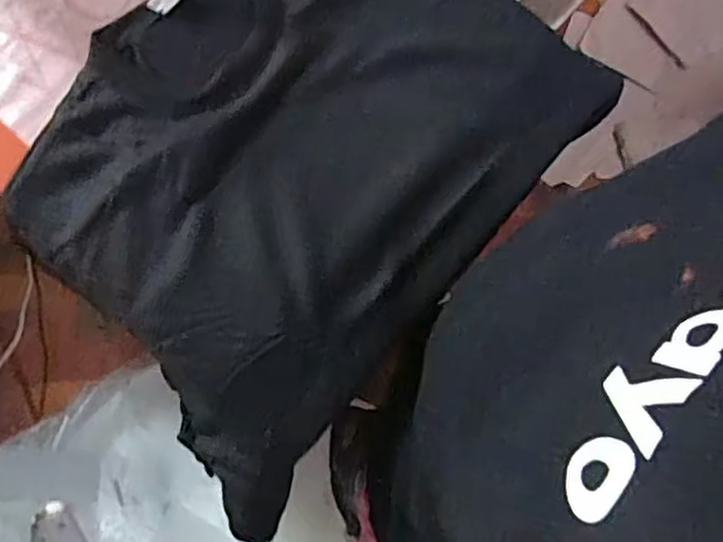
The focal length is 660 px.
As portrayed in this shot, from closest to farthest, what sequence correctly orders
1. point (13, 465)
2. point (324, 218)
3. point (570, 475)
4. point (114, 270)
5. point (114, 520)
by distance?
point (570, 475) → point (114, 270) → point (324, 218) → point (13, 465) → point (114, 520)

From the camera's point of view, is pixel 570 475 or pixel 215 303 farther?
pixel 215 303

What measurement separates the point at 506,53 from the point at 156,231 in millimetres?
326

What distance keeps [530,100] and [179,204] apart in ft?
0.972

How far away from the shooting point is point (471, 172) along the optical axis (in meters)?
0.519

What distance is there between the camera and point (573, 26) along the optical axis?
171.3 cm

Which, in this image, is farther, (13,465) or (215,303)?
(13,465)

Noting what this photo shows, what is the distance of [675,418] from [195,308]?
0.323 m

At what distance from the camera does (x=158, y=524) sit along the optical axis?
83.0 cm

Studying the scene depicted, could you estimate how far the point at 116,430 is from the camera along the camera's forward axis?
33.47 inches

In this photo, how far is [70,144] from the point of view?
18.12 inches

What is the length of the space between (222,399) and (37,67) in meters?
0.294

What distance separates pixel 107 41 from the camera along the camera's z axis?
1.591ft

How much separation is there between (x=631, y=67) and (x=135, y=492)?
1.578m

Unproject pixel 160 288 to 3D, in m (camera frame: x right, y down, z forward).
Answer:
(-0.138, 0.011, 0.448)

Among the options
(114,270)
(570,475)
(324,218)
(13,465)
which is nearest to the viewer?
(570,475)

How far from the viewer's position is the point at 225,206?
0.470m

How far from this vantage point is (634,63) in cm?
175.7

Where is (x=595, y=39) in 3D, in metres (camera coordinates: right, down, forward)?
(0.606, -0.608, 1.719)

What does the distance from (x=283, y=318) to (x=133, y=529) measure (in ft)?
1.631

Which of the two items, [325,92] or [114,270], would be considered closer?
[114,270]

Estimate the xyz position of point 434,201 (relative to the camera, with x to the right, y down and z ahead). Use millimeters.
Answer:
(54, -55, 510)

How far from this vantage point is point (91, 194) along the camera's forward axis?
1.486 feet
